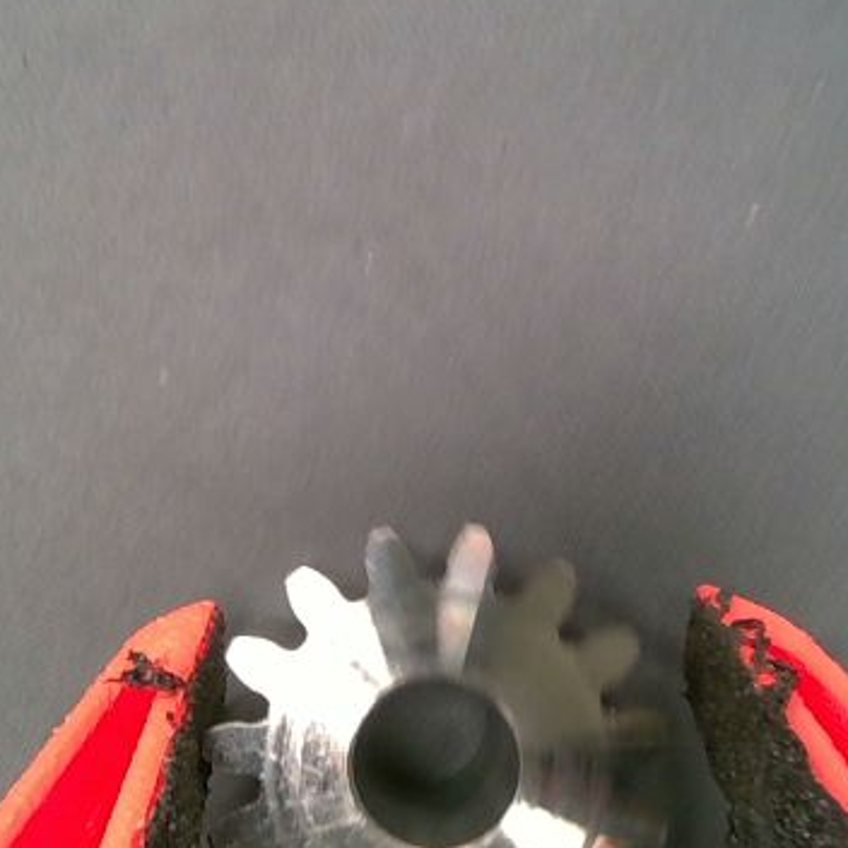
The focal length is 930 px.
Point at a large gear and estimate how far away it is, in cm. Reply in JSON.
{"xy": [434, 743], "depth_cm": 8.9}
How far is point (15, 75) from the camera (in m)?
0.121
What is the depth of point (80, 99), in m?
0.120
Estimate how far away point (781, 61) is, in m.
0.124
